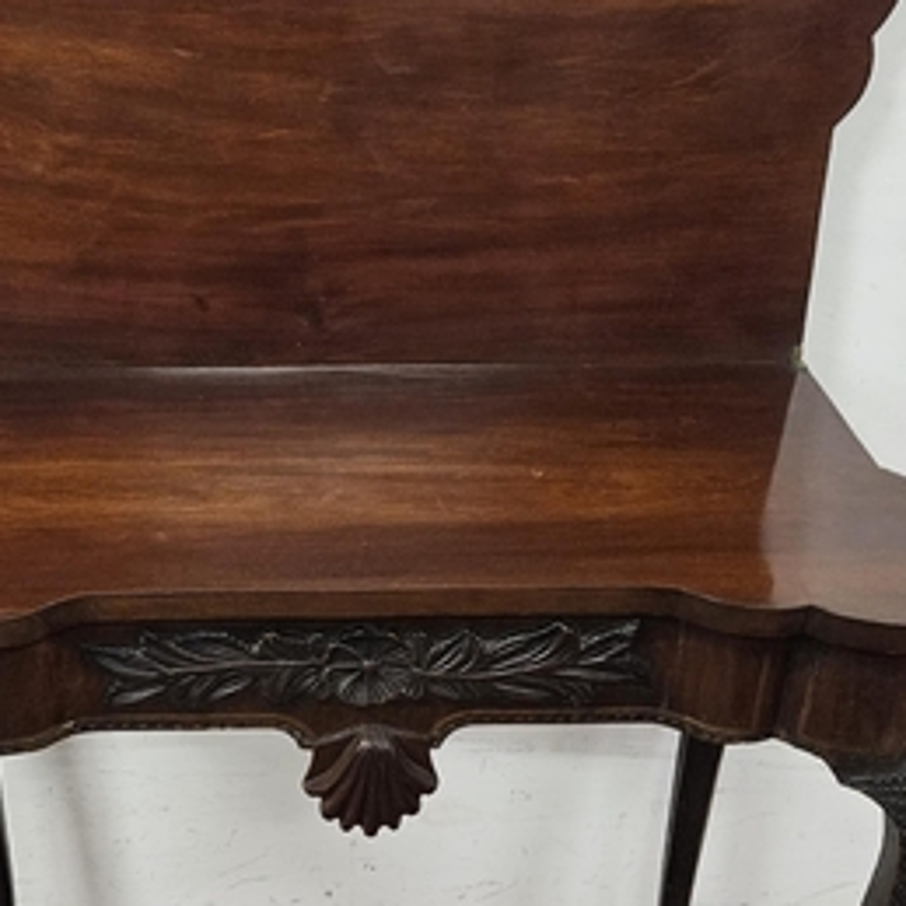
I'd like to know the distance between the mahogany tea table near <351, 372> and the shell carving near <372, 778>. Tell me briefly.
Looks like 1.3ft.
Please tell me the depth of the shell carving near <372, 778> as seen from the camera. Tell me briefly.
I'd estimate 6.0ft.
Give the depth of the mahogany tea table near <351, 372> relative to the camera. Tell me briefly.
Depth: 6.8ft.
Estimate how far from the lens pixel <764, 229> is. Tell me briefly.
I'd say 6.7ft.
How far would I have to move to get from pixel <764, 229> to pixel <484, 75> in a straight line? Tell me briefly.
0.9ft
